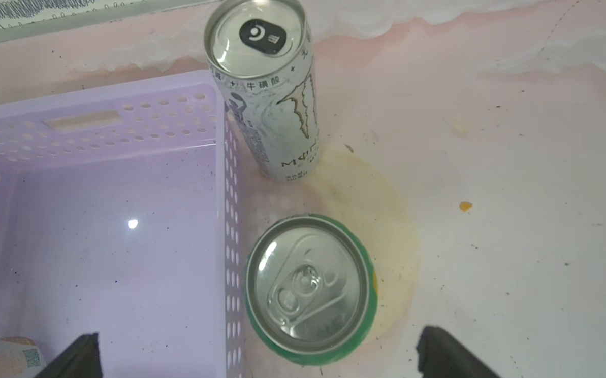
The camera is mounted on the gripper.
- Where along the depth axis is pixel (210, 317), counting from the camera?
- Around 0.265m.
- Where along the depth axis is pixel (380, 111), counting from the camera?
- Around 0.308m.
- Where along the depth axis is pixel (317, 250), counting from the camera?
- Around 0.162m.
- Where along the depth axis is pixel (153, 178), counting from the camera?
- Around 0.302m.
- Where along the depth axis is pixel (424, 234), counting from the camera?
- Around 0.275m.
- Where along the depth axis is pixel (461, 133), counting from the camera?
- Around 0.297m.
